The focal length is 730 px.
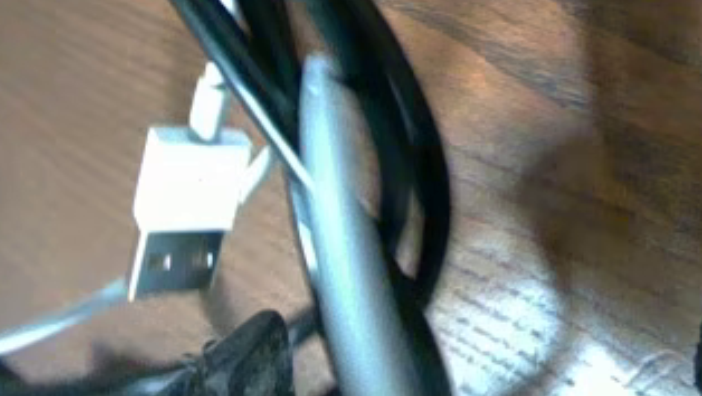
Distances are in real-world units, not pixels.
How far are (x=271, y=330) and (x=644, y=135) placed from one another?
2.50 inches

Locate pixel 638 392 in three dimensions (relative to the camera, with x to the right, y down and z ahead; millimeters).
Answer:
(46, 31, 114)

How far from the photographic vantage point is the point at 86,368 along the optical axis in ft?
0.673

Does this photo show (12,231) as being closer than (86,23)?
No

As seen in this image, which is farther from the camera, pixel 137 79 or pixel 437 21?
pixel 137 79

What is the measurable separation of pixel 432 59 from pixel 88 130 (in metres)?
0.105

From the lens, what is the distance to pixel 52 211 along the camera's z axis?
21.0 cm

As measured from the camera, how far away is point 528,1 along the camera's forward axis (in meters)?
0.120

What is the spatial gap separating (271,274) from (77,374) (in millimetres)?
76

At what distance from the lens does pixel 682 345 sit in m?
0.109

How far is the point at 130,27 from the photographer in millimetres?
186

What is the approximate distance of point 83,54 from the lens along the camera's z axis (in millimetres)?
198

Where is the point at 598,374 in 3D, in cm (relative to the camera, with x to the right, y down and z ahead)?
(4.1, 2.9, 11.8)

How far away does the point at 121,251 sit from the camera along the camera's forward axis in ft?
0.633

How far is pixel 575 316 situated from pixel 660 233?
0.067 ft

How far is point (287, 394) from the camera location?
0.323 ft

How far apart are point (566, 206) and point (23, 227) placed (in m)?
0.159

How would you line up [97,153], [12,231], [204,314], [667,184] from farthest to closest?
1. [12,231]
2. [97,153]
3. [204,314]
4. [667,184]

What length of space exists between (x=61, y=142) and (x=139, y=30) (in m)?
0.041

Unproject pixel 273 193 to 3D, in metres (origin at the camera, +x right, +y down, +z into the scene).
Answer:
(-0.015, -0.001, 0.160)

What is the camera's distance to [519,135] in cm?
12.3

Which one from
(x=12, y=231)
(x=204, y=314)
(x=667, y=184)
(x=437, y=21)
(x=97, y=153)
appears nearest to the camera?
(x=667, y=184)

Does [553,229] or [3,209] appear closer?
[553,229]
